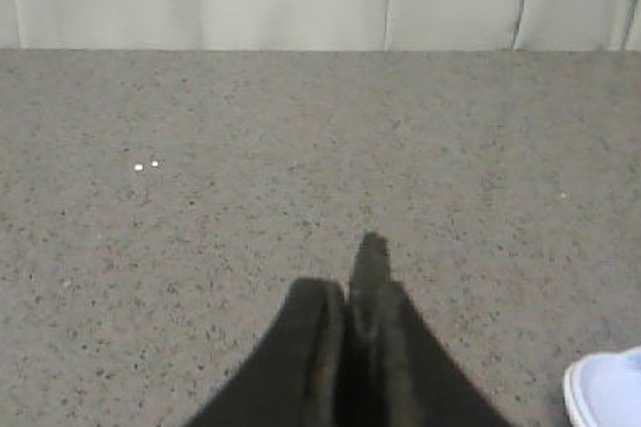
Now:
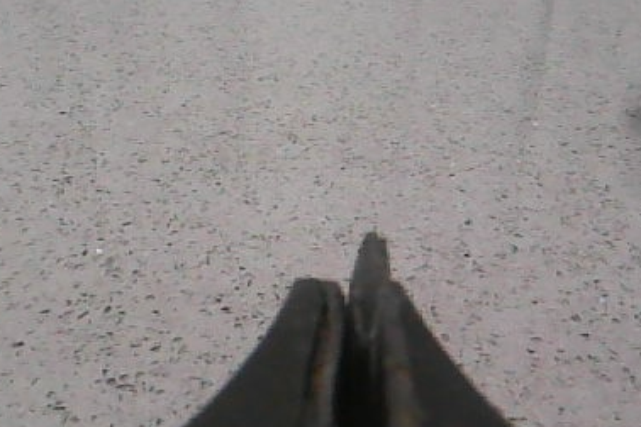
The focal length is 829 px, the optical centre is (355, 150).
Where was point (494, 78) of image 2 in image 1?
hidden
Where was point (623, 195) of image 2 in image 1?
out of view
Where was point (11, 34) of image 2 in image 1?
out of view
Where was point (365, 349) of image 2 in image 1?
on the gripper
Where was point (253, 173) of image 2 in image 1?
out of view
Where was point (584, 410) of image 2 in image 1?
out of view
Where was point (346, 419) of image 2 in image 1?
on the gripper
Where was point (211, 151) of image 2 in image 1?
out of view
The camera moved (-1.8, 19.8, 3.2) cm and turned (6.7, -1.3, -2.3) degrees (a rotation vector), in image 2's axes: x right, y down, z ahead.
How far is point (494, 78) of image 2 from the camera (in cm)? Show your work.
Match in image 1: hidden, so can't triangulate
Depth by eye ≈ 40.5 cm
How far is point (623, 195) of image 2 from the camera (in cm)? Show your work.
Match in image 1: out of view, so can't triangulate
Depth by eye ≈ 30.7 cm
